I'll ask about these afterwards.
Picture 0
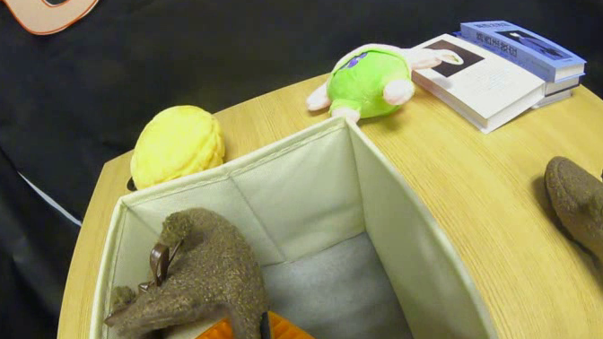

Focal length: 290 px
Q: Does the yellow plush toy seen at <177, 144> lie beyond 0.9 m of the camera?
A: Nope
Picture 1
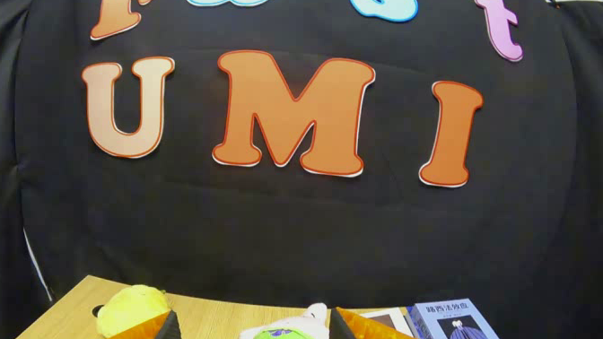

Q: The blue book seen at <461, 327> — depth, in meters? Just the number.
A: 0.467
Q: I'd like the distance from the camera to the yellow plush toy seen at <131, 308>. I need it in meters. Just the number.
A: 0.439
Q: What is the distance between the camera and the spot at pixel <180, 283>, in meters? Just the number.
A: 0.757
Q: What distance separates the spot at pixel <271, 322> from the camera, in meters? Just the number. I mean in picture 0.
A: 0.120
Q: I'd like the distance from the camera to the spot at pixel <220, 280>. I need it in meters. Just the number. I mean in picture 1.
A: 0.752
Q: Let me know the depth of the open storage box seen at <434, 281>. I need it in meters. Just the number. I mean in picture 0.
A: 0.139
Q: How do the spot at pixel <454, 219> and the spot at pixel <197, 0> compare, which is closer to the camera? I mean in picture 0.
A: spot at pixel <454, 219>
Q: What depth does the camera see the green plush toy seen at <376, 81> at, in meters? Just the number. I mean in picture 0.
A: 0.374
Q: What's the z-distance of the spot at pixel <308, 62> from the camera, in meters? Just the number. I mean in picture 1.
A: 0.665
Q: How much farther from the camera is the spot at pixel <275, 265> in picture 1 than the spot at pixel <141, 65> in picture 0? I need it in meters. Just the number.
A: 0.177
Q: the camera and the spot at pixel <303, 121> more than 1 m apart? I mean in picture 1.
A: Nope
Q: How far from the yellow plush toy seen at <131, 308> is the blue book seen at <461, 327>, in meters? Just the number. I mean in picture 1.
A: 0.683
